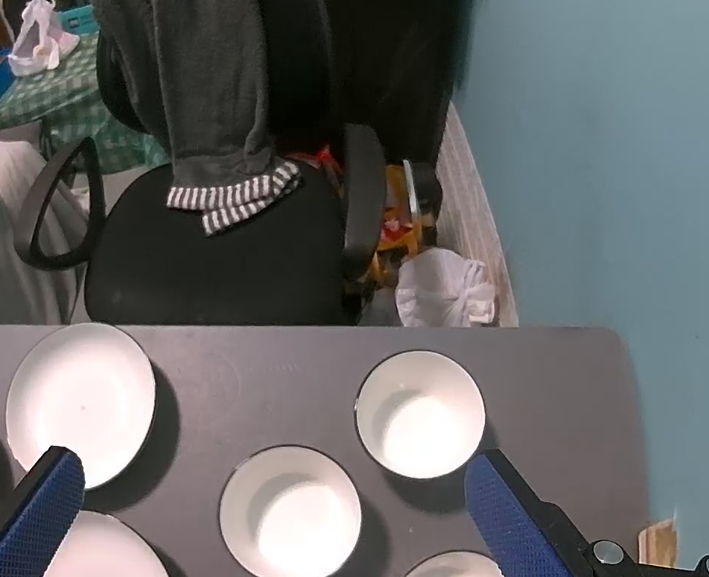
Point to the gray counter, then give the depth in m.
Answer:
[220, 386], 0.401 m

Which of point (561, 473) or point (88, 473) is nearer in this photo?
point (88, 473)

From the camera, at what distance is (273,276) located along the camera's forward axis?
711 millimetres

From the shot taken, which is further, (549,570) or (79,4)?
(79,4)

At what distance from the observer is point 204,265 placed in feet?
2.362

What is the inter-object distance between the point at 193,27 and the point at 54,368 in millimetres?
569

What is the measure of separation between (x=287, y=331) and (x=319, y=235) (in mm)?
341

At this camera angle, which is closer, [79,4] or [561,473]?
[561,473]

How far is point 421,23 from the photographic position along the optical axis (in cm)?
86.2

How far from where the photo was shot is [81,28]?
138.9 centimetres

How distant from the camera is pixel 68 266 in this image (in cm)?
67.0

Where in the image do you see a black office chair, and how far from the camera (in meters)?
[220,259], 0.725 meters

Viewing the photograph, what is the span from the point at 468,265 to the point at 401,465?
524 mm

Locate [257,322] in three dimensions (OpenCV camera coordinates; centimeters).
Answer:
(-14.4, 5.0, 67.3)

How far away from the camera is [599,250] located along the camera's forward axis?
506 mm

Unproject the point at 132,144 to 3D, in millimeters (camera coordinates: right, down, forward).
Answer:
(-714, -496, 1348)

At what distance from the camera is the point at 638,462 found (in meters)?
0.380

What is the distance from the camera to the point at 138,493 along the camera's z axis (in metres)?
0.344

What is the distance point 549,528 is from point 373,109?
1092 millimetres

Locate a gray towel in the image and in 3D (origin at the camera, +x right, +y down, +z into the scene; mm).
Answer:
(205,65), at (-234, -379, 679)
